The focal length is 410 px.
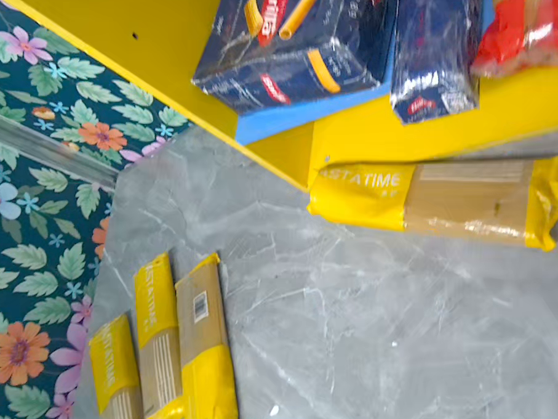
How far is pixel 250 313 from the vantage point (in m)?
0.598

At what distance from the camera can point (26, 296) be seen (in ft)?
3.023

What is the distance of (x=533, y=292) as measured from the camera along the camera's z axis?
342 mm

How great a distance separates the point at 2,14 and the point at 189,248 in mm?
431

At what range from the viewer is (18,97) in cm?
90.6

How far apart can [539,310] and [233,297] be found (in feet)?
1.382

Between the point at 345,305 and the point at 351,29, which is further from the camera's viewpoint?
the point at 345,305

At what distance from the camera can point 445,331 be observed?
390 mm

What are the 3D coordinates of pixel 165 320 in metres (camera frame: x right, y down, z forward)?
(-0.164, 0.160, 0.685)

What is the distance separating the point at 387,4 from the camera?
0.356 meters

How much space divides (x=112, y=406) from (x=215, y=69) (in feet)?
1.666

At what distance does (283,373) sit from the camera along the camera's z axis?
1.703ft

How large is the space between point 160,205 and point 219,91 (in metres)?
0.474

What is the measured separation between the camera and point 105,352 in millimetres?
756

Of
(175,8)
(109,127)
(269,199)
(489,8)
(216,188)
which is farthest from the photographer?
(109,127)

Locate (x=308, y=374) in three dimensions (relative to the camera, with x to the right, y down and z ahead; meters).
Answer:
(0.039, 0.183, 0.490)

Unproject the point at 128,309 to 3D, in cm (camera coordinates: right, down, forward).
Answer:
(-25.7, 16.9, 81.7)

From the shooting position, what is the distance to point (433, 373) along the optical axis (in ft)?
1.263

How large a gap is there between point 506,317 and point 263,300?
32.9 centimetres

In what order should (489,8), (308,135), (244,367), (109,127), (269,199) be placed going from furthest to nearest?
(109,127) > (269,199) > (308,135) > (244,367) > (489,8)

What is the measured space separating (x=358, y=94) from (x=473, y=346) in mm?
251

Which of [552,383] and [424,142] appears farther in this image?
[424,142]

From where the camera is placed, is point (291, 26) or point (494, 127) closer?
point (291, 26)
